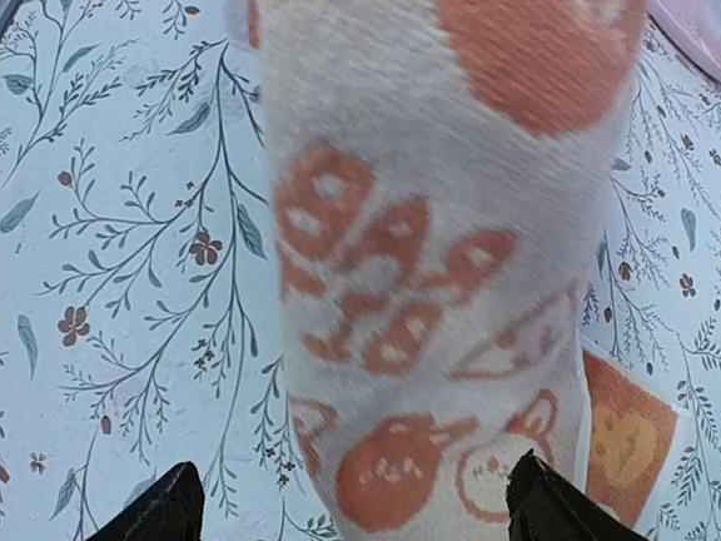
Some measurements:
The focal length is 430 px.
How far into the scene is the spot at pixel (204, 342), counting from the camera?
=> About 17.3 cm.
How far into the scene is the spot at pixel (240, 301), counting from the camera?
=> About 18.0 cm.
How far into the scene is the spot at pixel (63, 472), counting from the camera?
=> About 14.5 cm.
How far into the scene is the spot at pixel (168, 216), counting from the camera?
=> About 18.5 cm.
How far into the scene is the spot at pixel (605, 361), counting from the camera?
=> About 19.8 cm.
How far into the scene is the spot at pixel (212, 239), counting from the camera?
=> About 18.5 cm.
